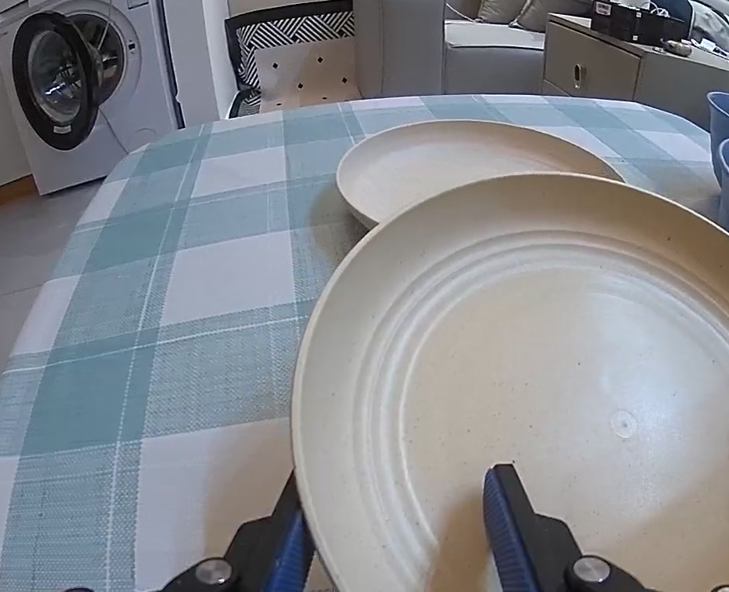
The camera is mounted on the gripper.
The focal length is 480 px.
depth order the spot at pixel (x=334, y=126) vs the spot at pixel (x=192, y=380) - farther: the spot at pixel (x=334, y=126)
measured depth of the spot at pixel (x=682, y=128): 47.3 centimeters
the spot at pixel (x=334, y=126) distance from the spot at pixel (x=192, y=380): 31.5 centimeters
deeper of the spot at pixel (x=43, y=364) and the spot at pixel (x=16, y=430): the spot at pixel (x=43, y=364)
the spot at pixel (x=16, y=430) → the spot at pixel (x=43, y=364) length: 4.5 centimeters
